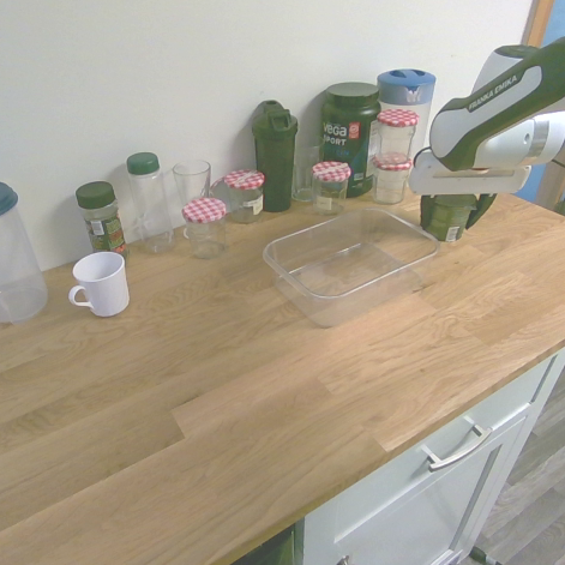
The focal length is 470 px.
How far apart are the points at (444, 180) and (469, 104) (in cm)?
23.9
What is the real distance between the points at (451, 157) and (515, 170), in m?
0.24
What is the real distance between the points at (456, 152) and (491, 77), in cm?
14.4
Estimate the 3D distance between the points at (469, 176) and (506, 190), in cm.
8.1
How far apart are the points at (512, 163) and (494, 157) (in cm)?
3.7
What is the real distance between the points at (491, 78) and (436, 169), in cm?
16.6
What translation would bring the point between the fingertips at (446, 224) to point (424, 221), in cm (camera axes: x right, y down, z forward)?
-5.2, -0.5, -1.6
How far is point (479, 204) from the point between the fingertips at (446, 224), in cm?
7.2
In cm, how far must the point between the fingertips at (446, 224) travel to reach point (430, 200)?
9.2
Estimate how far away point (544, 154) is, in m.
0.64
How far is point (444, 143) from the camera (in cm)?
64.4
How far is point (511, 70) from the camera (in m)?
0.53
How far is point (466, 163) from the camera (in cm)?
64.3
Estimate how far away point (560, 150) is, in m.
0.64
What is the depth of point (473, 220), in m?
0.90
